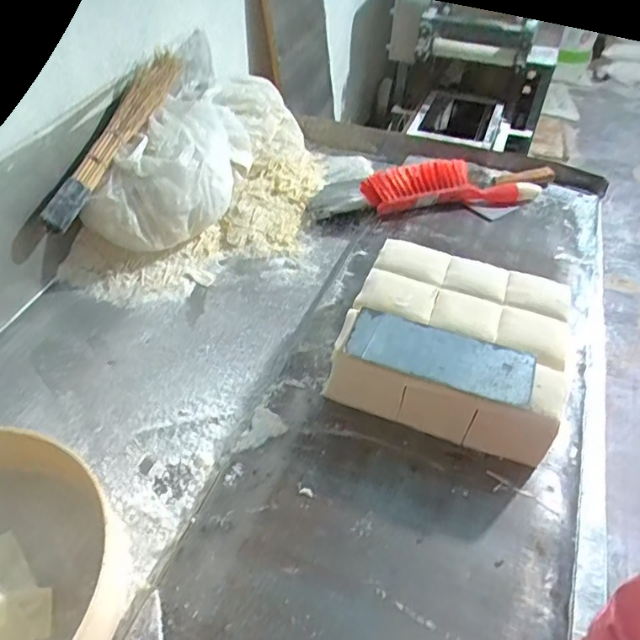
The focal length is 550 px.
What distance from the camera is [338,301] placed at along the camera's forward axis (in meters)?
0.811

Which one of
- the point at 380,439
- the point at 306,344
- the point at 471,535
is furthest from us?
the point at 306,344

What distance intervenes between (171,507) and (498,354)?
1.300 ft

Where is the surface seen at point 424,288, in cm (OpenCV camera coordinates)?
(13.3, -4.0, 70.6)

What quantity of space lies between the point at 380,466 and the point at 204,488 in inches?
7.74

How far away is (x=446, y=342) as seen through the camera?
636 millimetres

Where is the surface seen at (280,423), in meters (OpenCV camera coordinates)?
(-0.046, 0.121, 0.649)

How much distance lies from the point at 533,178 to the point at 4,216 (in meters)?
0.885

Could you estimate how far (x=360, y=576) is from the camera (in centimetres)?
52.5

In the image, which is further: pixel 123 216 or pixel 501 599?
pixel 123 216

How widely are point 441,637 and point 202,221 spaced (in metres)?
0.648

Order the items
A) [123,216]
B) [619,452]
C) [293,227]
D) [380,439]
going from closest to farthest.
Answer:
[380,439] → [123,216] → [293,227] → [619,452]

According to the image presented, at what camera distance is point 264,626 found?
1.621ft

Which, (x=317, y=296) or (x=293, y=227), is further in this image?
(x=293, y=227)

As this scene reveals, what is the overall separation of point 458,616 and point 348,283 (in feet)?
1.596

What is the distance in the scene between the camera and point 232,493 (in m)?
0.589

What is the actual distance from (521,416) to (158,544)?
39.8 centimetres

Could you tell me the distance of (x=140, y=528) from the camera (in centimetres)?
58.0

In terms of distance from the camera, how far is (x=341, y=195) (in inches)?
40.27

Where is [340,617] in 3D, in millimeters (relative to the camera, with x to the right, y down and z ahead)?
(19, 269, 498)

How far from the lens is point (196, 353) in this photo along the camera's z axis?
75.9 cm

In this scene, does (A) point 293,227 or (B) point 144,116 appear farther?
(A) point 293,227

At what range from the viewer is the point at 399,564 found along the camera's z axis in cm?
53.5
